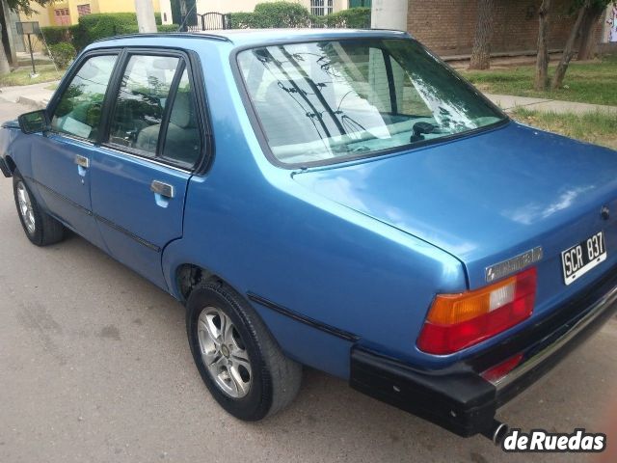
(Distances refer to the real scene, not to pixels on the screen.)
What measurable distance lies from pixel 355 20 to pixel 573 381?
65.7ft

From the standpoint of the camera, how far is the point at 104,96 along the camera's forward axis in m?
3.46

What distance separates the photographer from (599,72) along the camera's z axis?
14.6 m

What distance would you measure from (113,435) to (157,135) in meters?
1.54

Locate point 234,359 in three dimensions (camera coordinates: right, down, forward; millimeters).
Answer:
(-356, 617, 2701)

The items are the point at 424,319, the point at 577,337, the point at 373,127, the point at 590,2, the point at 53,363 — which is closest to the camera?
the point at 424,319

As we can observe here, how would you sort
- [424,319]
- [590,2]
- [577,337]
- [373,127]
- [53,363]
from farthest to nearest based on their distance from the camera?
[590,2] → [53,363] → [373,127] → [577,337] → [424,319]

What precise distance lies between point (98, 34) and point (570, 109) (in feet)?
72.0

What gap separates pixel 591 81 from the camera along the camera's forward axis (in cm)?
1240

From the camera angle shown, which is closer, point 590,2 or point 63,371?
point 63,371

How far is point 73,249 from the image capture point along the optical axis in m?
5.04

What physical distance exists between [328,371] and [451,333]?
1.97ft

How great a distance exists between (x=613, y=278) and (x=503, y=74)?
12.5 m

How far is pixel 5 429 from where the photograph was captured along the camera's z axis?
278 cm

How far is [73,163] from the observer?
370cm

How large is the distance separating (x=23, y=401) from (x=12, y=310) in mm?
1222

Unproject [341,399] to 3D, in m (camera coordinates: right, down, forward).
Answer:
(0.18, 0.89, 2.95)

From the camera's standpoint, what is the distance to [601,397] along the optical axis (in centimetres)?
288

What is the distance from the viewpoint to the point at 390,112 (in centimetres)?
295

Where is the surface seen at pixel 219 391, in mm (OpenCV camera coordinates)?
(-456, 817, 2861)

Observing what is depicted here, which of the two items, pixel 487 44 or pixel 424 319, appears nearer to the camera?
pixel 424 319

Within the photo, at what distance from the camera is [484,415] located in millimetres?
1881
